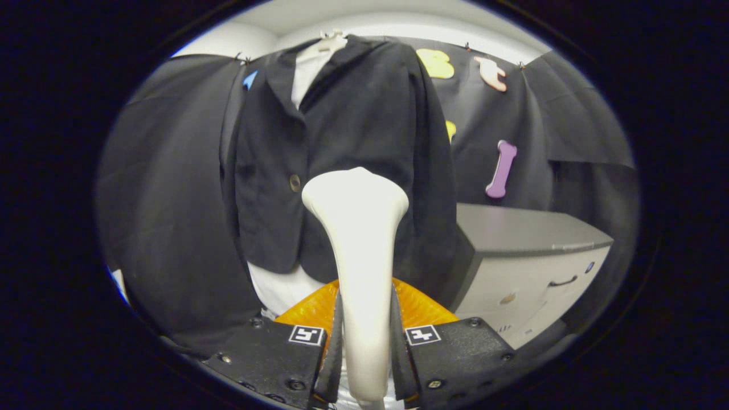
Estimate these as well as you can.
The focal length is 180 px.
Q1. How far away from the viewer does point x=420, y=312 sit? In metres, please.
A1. 0.087

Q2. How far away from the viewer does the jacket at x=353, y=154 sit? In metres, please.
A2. 0.260

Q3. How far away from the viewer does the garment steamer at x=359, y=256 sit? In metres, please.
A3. 0.122

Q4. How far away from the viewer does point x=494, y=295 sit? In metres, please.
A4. 0.229

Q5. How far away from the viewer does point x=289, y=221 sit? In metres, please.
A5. 0.288

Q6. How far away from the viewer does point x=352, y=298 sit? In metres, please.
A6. 0.105

